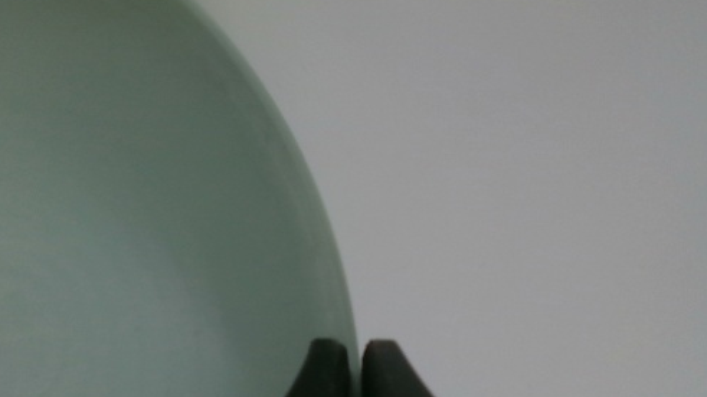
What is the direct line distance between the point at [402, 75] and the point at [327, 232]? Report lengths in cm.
4.6 centimeters.
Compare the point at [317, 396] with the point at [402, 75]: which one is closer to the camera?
The point at [317, 396].
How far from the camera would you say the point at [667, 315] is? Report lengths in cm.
17.6 centimeters.
